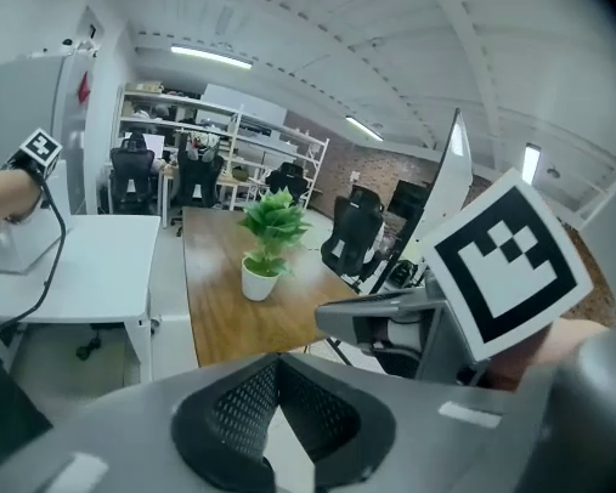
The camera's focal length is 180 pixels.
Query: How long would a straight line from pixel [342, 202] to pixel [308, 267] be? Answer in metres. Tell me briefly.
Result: 1.08 m
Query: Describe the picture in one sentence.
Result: A wide-angle view from a gripper shows an office-like room with a potted plant on a wooden table, black chairs, shelves and square black-and-white markers on either side.
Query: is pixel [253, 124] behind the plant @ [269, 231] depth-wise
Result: Yes.
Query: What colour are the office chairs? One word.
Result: Black
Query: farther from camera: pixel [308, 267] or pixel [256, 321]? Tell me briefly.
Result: It would be pixel [308, 267].
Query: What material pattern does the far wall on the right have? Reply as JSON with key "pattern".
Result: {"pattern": "brick"}
